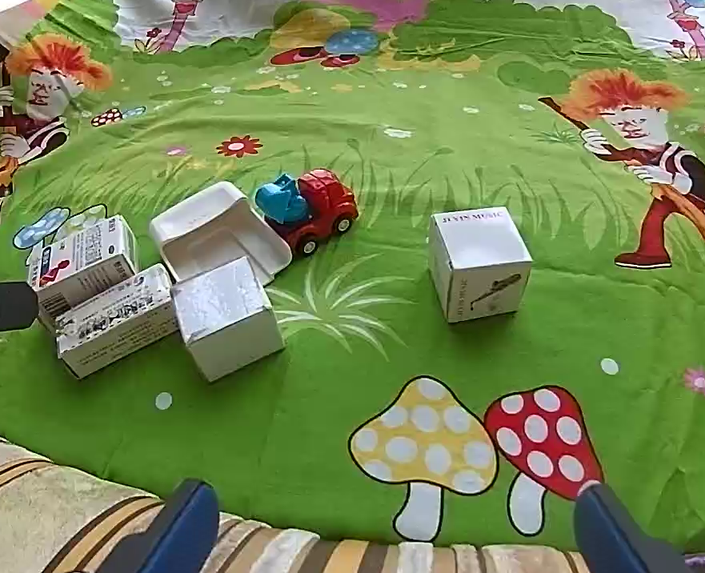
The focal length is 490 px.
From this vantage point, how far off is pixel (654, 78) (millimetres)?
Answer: Somewhere near 390 mm.
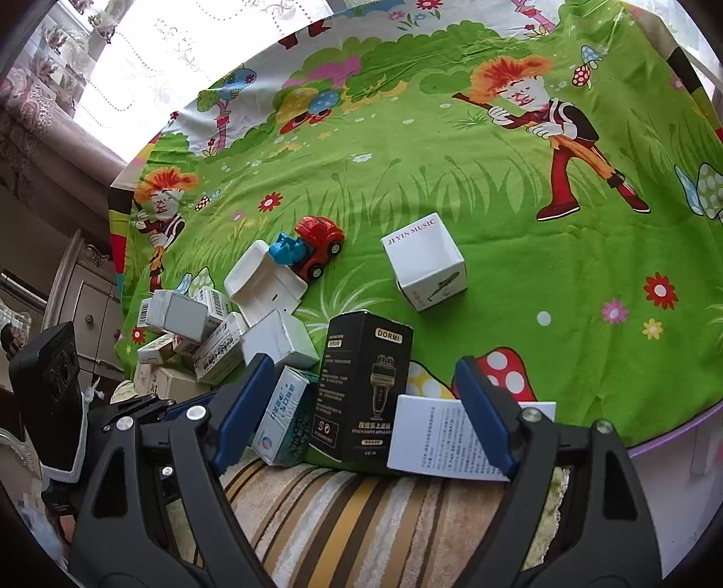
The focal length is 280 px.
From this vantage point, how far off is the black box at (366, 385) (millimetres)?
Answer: Somewhere near 139 mm.
